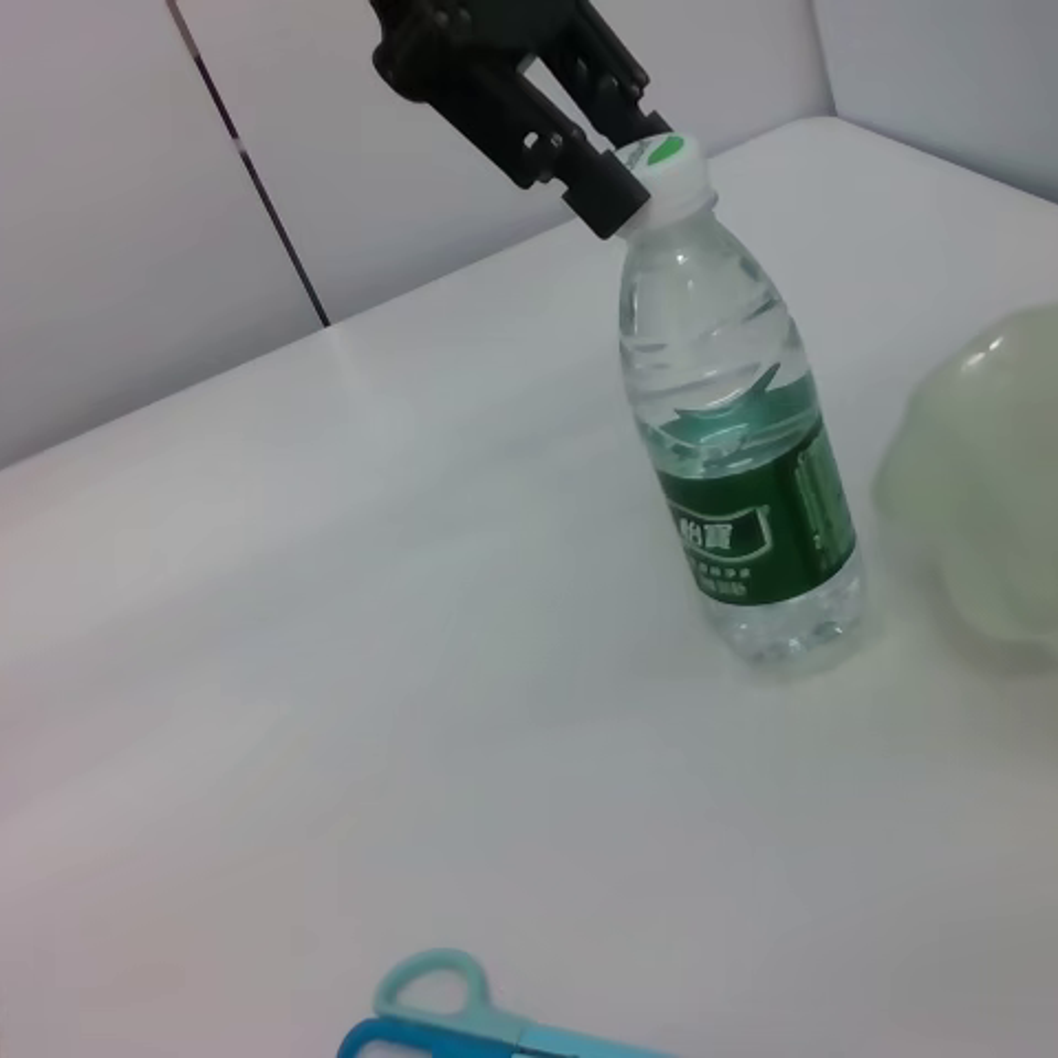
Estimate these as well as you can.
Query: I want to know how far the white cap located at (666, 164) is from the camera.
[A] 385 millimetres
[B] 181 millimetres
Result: [A]
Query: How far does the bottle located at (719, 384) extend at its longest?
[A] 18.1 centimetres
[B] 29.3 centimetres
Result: [A]
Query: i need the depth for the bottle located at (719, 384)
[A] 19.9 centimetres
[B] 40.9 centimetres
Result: [B]
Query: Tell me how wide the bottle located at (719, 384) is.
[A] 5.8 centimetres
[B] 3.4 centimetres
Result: [A]
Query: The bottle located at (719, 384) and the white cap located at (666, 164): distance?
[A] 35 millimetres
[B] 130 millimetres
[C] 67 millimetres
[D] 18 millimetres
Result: [C]
